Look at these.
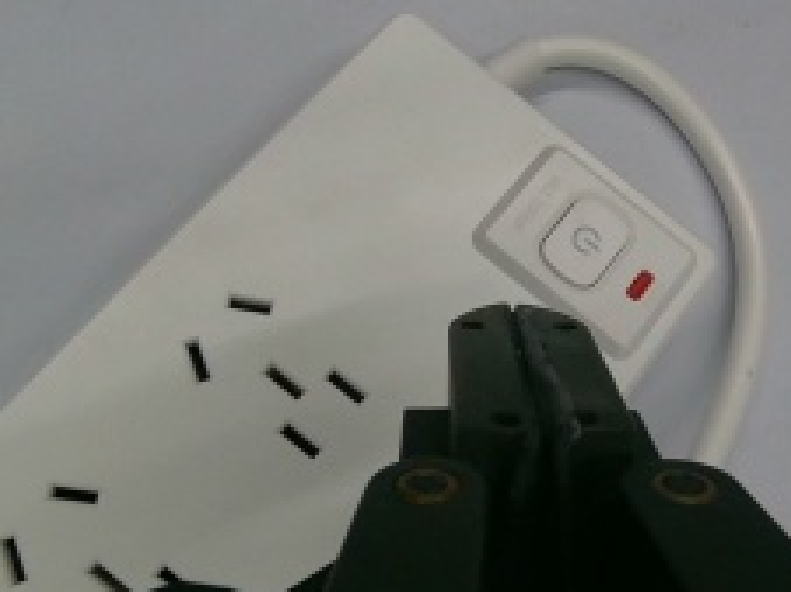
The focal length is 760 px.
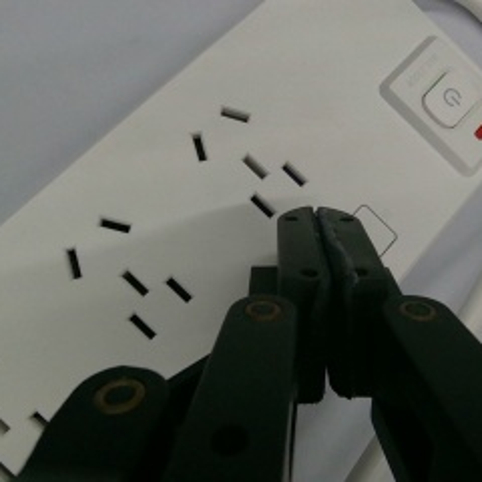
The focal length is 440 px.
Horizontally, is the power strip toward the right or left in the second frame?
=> right
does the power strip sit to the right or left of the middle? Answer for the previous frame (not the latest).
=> left
